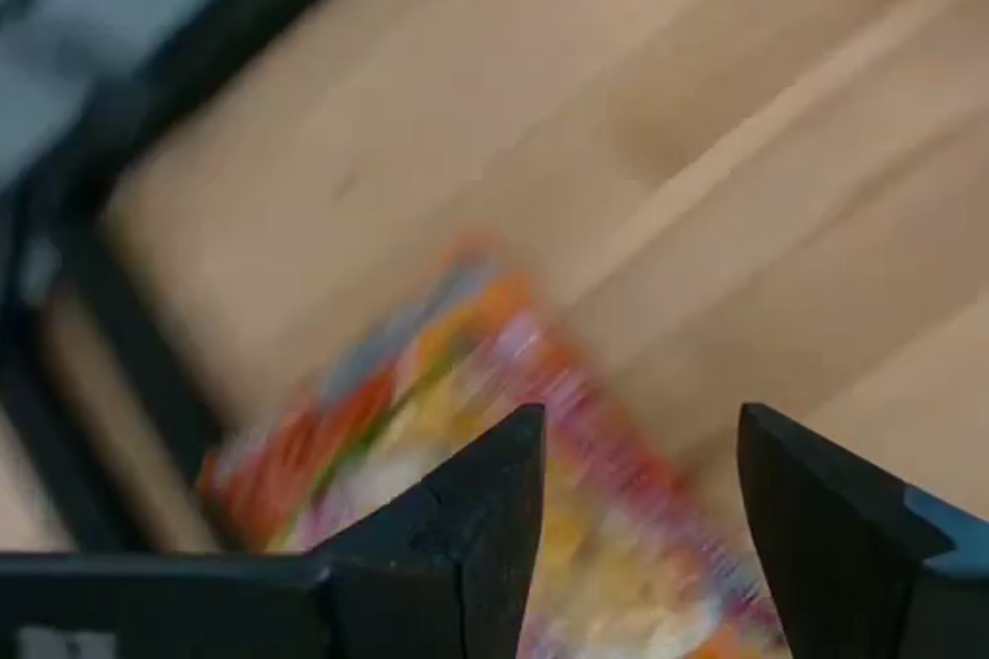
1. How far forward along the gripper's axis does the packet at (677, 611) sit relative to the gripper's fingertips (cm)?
5
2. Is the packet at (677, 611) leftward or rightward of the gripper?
right
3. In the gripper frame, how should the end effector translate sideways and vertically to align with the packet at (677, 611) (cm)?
2 right / 9 down
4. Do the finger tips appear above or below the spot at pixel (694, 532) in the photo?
above
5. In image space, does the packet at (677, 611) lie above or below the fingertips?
below
